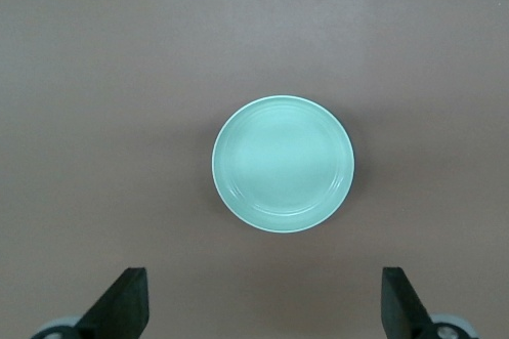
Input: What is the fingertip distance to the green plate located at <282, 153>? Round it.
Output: 41 centimeters
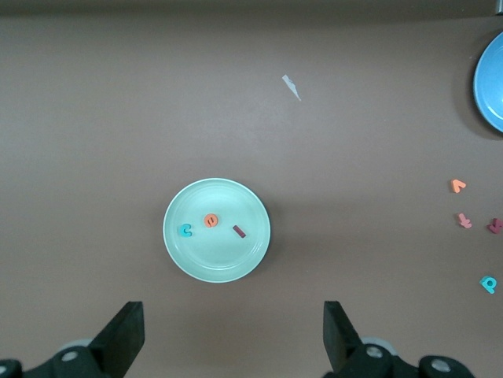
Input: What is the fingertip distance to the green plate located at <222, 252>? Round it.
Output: 43 centimeters
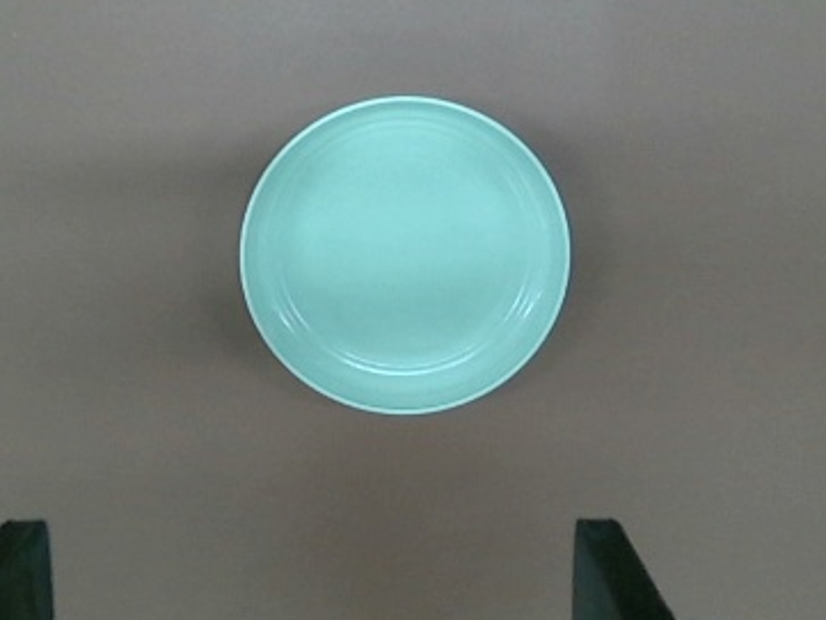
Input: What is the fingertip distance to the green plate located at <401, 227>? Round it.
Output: 39 centimeters
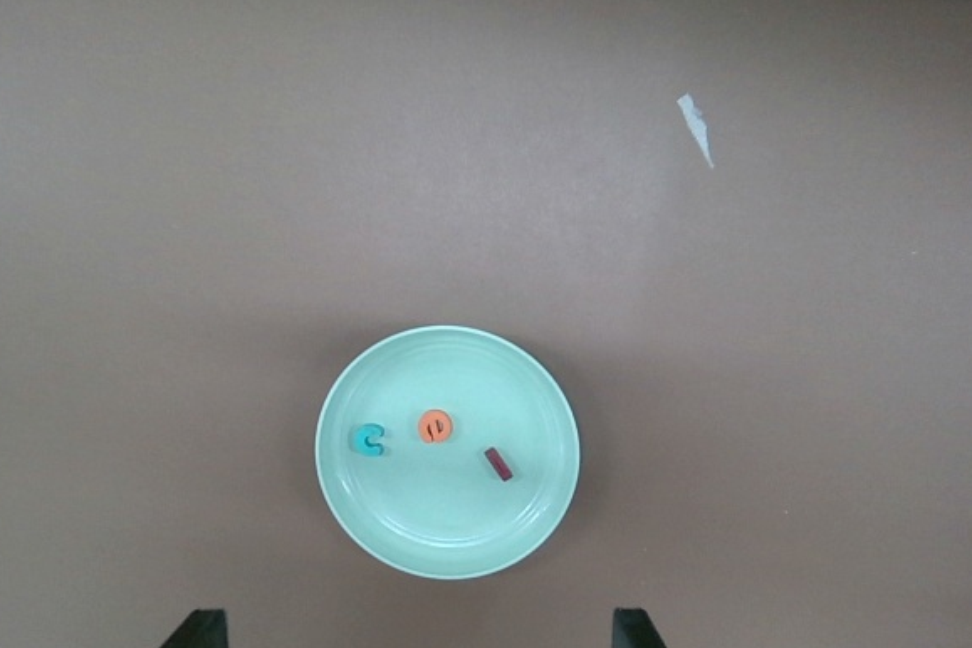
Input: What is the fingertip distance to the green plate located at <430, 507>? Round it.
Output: 35 centimeters
